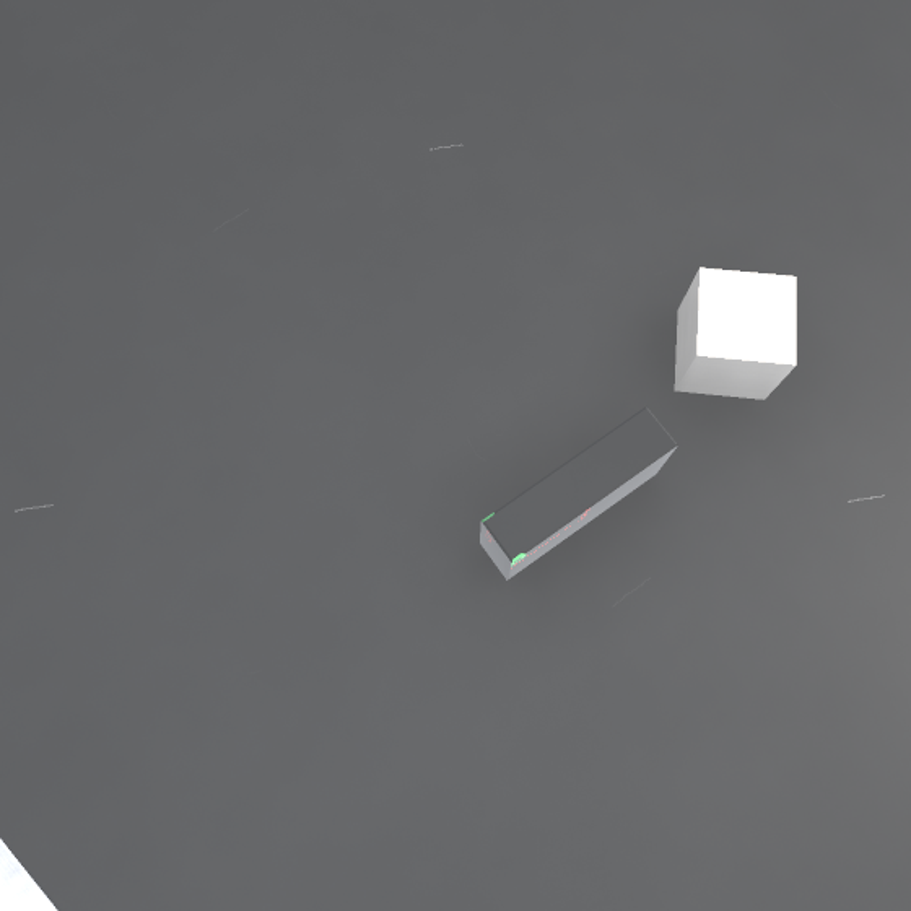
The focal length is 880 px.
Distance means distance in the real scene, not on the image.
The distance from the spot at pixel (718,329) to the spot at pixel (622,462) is 2.4 inches.
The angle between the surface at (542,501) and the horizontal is 0 degrees.
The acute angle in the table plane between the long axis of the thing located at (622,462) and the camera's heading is 57 degrees.
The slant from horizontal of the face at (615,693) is 0 degrees.
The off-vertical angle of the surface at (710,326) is 90 degrees.
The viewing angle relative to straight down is 17 degrees.
